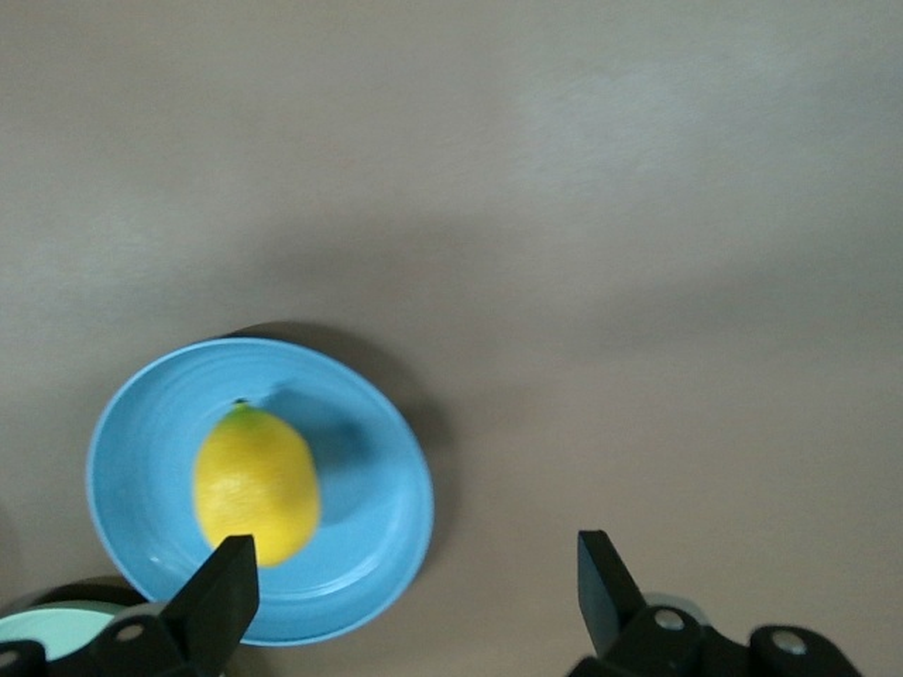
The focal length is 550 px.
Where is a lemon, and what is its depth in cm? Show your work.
Pixel: (256, 476)
Edges: (196, 461), (319, 510)
Apparent size = √((319 - 196)² + (510 - 461)²) = 132 px
Actual size ≈ 7.0 cm
Depth = focal length × actual size / apparent size = 550 × 7.0 / 132 = 29.2 cm
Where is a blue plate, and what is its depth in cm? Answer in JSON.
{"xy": [364, 553], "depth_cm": 33.8}
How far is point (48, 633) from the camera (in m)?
0.348
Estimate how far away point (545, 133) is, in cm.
28.2
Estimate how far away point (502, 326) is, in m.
0.309
